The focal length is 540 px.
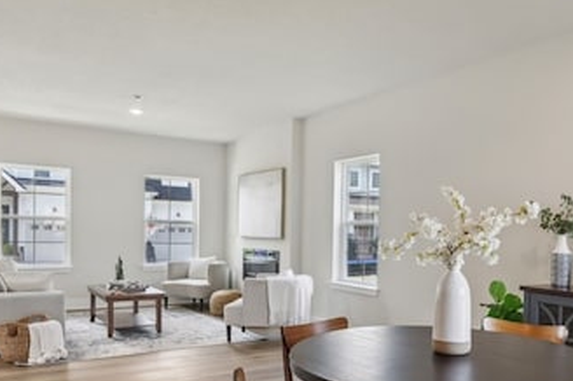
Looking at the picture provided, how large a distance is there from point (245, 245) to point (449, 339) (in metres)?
6.51

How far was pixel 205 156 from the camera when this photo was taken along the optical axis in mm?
9328

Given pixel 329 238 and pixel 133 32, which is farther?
pixel 329 238

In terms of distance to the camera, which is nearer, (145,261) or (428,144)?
(428,144)

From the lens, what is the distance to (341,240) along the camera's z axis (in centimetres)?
638

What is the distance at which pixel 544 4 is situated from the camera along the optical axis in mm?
3274

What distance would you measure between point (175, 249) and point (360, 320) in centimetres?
433

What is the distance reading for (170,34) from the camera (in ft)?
14.1

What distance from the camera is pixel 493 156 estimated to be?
421 centimetres

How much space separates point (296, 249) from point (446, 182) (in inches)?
111

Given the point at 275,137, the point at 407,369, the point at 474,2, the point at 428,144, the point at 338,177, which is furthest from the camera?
the point at 275,137

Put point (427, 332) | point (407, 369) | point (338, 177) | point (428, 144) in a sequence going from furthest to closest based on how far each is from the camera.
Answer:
point (338, 177), point (428, 144), point (427, 332), point (407, 369)

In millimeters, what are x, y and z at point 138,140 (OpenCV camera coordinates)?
(-2225, -733, 8888)

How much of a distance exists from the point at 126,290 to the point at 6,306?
1.44 meters

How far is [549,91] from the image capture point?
3782 mm

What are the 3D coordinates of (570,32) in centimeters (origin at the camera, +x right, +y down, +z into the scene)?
(201, -112, 365)

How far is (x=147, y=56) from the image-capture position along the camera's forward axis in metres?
4.90

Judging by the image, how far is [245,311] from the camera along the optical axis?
568 centimetres

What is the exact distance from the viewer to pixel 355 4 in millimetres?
3524

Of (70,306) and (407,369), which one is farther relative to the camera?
(70,306)

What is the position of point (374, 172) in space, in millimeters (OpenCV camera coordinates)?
(990, -193, 5874)

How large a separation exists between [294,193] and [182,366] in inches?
113

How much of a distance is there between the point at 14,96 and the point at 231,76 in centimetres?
289
